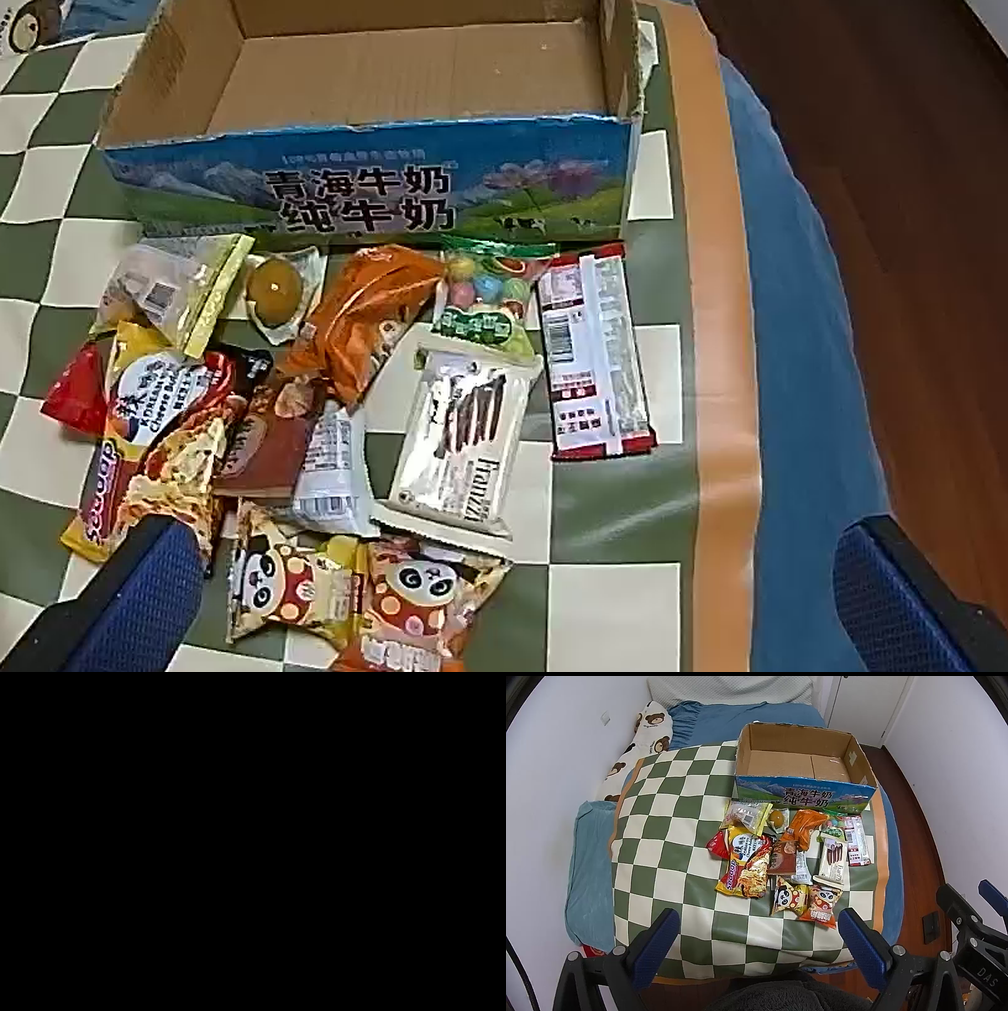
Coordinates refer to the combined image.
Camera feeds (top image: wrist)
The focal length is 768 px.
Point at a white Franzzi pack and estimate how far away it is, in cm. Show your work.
Position in the image: (466, 441)
Edges: (439, 536), (477, 343)
Size in pixels = sqrt((477 - 439)**2 + (536 - 343)**2) = 197 px
Real size ~ 12.0 cm
Distance from the camera = focal length * real size / size in pixels = 768 * 12.0 / 197 = 46.8 cm
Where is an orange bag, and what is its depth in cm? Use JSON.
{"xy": [371, 322], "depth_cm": 47.4}
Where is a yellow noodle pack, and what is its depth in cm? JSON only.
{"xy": [152, 449], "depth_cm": 43.2}
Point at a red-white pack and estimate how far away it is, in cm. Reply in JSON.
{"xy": [592, 358], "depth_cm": 46.9}
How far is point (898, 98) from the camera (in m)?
1.75
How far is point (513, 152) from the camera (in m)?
0.43
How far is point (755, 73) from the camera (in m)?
1.77
